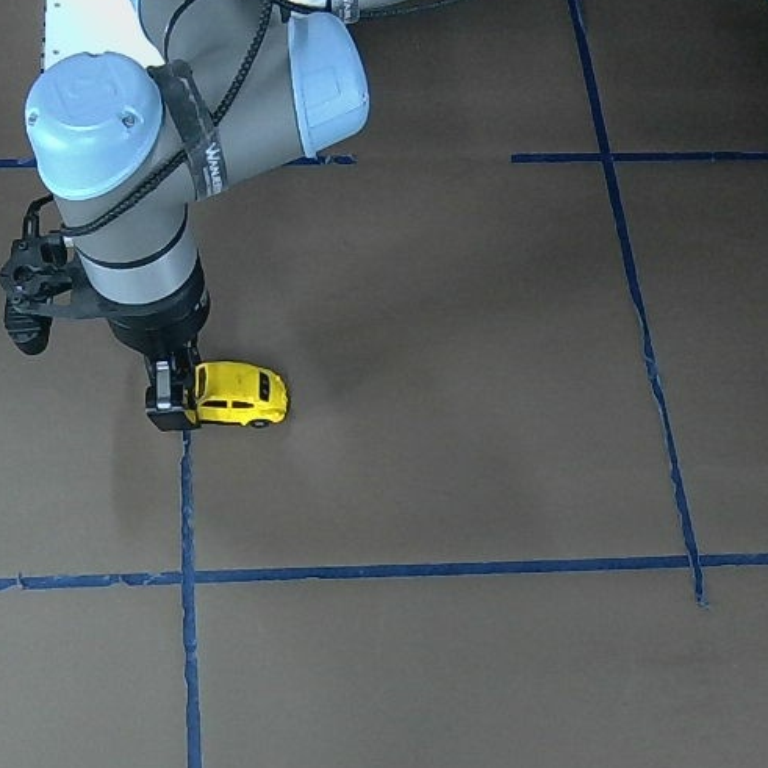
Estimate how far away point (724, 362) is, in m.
0.93
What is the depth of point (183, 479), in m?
0.86
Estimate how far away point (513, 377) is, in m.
0.92
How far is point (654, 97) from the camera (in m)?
1.05
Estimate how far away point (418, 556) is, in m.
0.85
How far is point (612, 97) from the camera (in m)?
1.05
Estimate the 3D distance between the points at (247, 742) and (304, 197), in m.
0.49
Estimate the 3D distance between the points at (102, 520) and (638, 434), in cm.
44.7
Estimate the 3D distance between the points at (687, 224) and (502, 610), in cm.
41.9
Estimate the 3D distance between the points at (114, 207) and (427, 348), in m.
0.38
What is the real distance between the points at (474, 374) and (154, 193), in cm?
39.3
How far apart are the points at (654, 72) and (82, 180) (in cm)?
70.5
